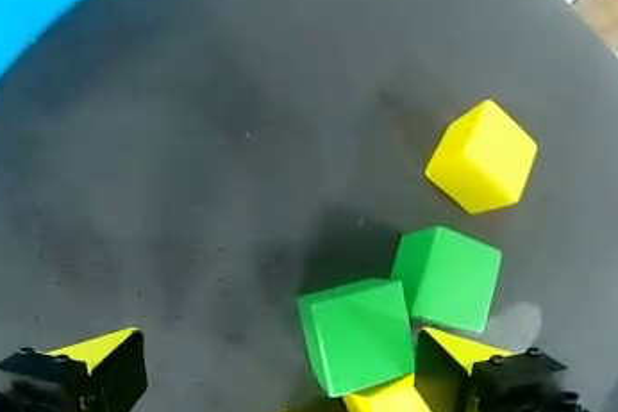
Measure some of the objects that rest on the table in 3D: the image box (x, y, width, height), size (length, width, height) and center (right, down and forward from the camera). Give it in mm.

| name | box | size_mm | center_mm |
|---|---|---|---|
| yellow cube | [425, 100, 113, 114] | [34, 32, 29] | [65, -17, 137] |

